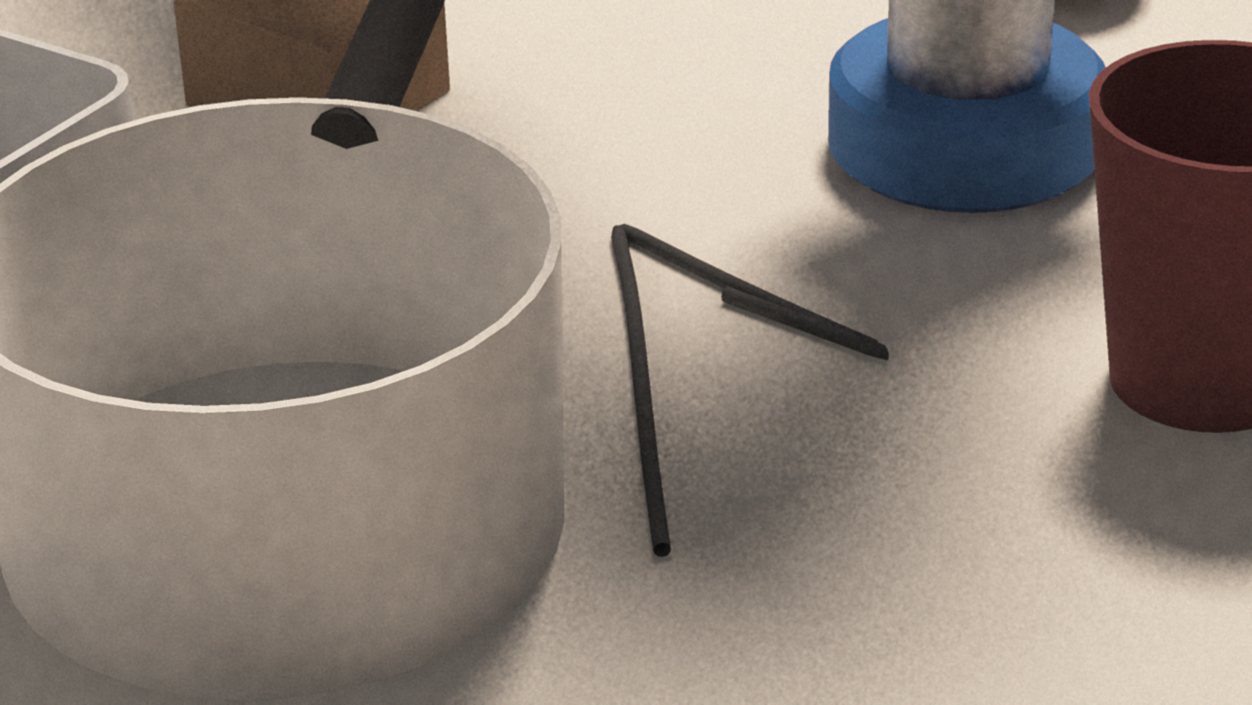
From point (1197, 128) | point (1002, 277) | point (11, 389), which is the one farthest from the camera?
point (1002, 277)

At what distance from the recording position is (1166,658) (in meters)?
0.774

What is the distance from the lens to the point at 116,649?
0.770m

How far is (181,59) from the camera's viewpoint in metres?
1.048

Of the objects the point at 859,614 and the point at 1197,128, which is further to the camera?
the point at 1197,128

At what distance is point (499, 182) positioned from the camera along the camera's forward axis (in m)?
0.832

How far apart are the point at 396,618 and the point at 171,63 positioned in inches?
15.30

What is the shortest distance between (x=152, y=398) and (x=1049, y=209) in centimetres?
31.4

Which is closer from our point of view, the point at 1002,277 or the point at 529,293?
the point at 529,293

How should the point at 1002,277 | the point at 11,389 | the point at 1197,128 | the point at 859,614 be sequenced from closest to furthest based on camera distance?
the point at 11,389, the point at 859,614, the point at 1197,128, the point at 1002,277

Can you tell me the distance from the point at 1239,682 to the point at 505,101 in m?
0.403

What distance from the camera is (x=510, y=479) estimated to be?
773 mm

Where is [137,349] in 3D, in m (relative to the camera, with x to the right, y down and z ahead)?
(-0.151, -0.001, 0.879)

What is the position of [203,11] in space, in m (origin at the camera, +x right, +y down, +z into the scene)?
(-0.153, -0.123, 1.028)

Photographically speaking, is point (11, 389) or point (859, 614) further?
point (859, 614)

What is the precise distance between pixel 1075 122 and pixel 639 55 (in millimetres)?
191

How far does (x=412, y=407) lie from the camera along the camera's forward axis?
732mm

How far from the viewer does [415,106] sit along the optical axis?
1049 millimetres

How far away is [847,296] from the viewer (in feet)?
3.067

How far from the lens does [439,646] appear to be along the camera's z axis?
2.555ft

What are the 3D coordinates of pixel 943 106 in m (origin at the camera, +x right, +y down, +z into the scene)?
(0.108, -0.084, 0.970)

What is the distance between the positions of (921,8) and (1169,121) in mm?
119

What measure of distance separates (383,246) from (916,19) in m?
0.213
